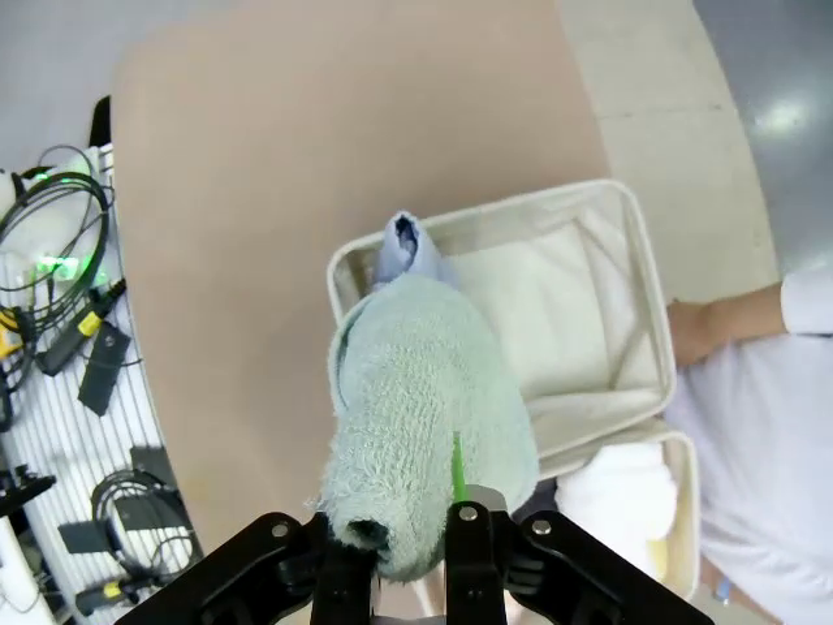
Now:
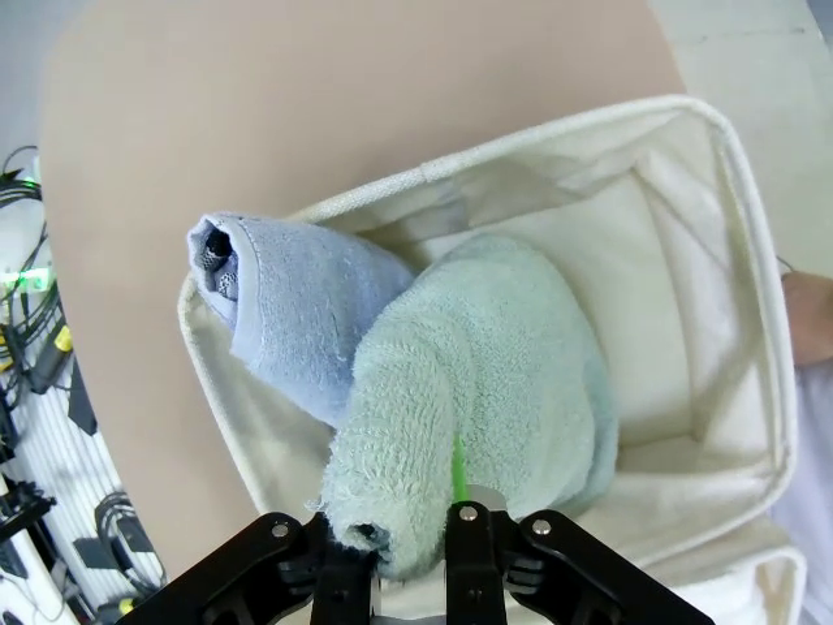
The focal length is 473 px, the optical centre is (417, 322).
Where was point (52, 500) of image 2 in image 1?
[53, 479]
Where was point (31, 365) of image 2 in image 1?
[48, 348]
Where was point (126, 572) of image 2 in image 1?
[116, 553]
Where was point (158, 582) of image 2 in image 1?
[147, 563]
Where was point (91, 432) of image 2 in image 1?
[101, 413]
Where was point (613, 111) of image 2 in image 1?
[572, 187]
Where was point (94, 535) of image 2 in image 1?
[83, 519]
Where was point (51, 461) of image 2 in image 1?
[45, 444]
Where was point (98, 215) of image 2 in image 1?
[178, 213]
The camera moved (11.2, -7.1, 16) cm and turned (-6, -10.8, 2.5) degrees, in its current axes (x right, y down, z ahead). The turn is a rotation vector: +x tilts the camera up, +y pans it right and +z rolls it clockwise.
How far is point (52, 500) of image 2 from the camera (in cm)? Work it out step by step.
In image 1: (53, 479)
Lens distortion: too large to triangulate
Depth ~ 55.6 cm
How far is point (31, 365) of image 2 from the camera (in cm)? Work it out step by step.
In image 1: (48, 348)
Lens distortion: too large to triangulate
Depth ~ 56.6 cm
